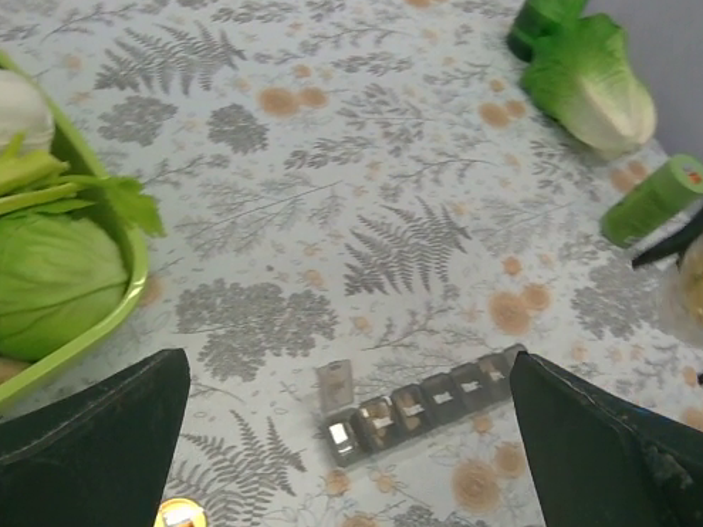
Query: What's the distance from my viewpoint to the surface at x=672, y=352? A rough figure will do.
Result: 57 cm
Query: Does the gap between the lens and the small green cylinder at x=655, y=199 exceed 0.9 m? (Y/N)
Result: N
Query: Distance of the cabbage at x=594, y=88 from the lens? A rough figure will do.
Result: 63 cm
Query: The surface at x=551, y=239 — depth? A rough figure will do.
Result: 60 cm
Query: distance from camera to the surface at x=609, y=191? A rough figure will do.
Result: 67 cm
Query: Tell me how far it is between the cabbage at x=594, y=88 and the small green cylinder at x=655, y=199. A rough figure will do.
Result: 15 cm
